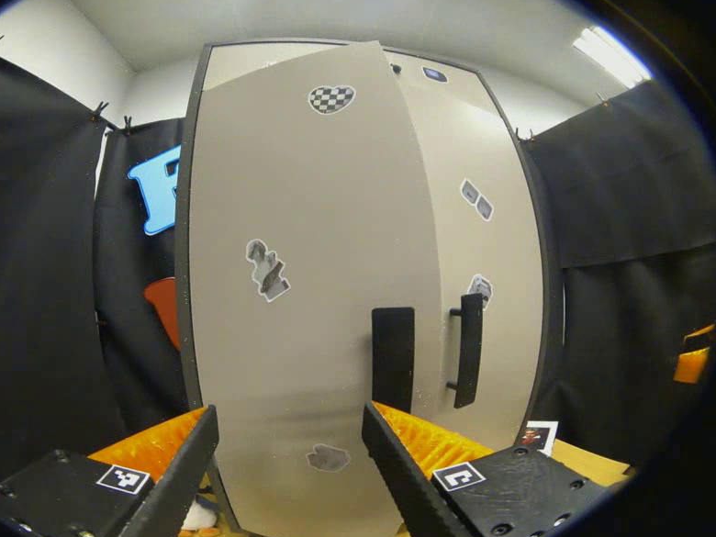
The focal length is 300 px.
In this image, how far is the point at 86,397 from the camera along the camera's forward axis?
1.619 ft

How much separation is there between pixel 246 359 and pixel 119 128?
1.08 m

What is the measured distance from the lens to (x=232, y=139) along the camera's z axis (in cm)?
28.1

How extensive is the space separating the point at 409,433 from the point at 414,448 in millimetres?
14

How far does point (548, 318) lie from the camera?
373 millimetres

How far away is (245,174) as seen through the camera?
27.5 centimetres

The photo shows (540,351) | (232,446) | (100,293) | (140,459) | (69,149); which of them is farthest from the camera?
(100,293)

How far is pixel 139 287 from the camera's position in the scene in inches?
29.11

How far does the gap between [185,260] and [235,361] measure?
13.6 centimetres

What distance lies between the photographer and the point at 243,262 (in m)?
0.27

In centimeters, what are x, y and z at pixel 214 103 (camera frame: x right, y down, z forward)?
(-16.7, -24.4, 28.9)

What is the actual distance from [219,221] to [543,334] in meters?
0.47

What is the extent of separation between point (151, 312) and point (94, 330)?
208mm

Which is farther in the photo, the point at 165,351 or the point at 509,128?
the point at 165,351

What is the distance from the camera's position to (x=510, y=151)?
38.0 centimetres

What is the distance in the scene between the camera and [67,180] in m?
0.48

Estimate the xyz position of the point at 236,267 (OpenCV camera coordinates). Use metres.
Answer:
(-0.117, -0.002, 0.271)

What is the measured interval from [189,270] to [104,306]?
72.2cm

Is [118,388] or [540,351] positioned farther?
[118,388]

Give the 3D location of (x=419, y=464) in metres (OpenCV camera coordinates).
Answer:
(0.026, 0.077, 0.082)

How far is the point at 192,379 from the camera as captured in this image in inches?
10.86

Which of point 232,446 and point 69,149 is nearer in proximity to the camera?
point 232,446

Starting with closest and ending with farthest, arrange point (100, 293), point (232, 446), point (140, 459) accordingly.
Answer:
point (140, 459), point (232, 446), point (100, 293)
